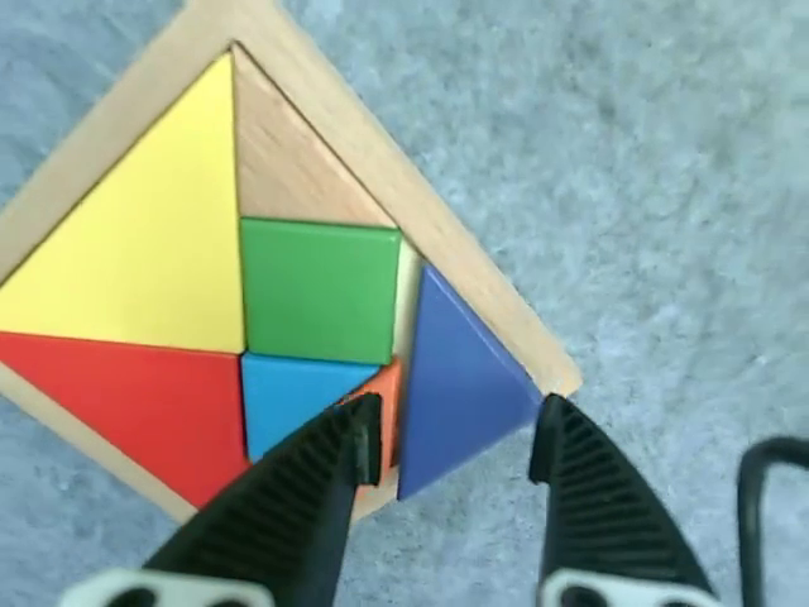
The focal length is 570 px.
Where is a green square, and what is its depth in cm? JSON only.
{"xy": [319, 278], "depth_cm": 13.1}
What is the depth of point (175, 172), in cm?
12.2
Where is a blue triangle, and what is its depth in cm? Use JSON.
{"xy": [285, 391], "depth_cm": 14.5}
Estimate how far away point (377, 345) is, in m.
0.14
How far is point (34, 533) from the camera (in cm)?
18.6
